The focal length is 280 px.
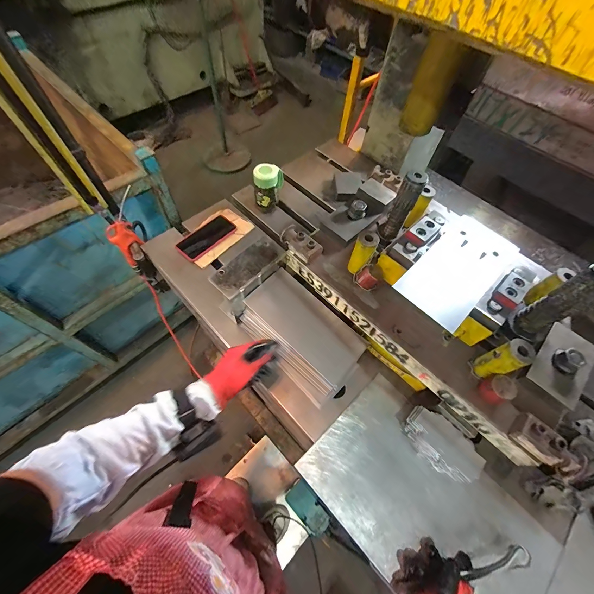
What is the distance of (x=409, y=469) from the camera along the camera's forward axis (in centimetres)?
53.3

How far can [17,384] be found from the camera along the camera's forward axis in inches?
45.31

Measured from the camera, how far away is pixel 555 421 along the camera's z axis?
0.484 meters

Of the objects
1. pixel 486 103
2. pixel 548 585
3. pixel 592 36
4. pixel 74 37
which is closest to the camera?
pixel 592 36

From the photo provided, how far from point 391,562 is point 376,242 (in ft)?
1.811

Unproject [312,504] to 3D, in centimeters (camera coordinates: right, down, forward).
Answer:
(5.9, 80.6, 108.4)

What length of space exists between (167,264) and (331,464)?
0.610 meters

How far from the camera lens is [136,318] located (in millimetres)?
1348

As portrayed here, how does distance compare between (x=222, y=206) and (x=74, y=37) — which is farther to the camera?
(x=74, y=37)

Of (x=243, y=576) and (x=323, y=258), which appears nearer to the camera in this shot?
(x=243, y=576)

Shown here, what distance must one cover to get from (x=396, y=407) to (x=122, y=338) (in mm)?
1321

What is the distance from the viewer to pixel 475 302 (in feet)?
1.548

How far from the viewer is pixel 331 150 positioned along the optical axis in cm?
105.5

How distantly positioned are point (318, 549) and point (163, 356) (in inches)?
49.67

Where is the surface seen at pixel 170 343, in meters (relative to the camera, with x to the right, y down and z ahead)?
(-0.783, 0.286, 1.727)

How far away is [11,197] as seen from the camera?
1486 millimetres

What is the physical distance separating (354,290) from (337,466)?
0.343 metres

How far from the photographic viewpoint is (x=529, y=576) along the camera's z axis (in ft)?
1.527

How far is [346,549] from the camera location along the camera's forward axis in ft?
3.698

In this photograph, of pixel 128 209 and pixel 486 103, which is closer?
pixel 486 103

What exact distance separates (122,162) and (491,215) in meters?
1.737

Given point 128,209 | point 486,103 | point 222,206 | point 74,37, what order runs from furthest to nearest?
point 74,37
point 128,209
point 222,206
point 486,103

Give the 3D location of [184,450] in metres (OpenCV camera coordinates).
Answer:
(-0.168, 0.230, 0.417)
